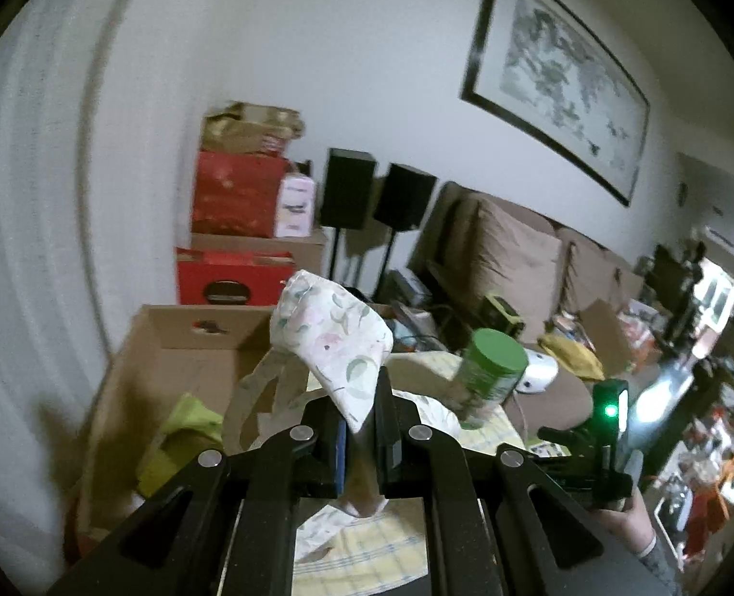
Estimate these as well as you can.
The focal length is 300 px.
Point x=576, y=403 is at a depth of 863 millimetres.
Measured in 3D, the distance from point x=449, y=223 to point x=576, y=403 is 904 millimetres.
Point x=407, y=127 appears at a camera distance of 1005 millimetres.
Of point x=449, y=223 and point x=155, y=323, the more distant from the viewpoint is point x=449, y=223.
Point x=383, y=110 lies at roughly 946 millimetres from the camera.
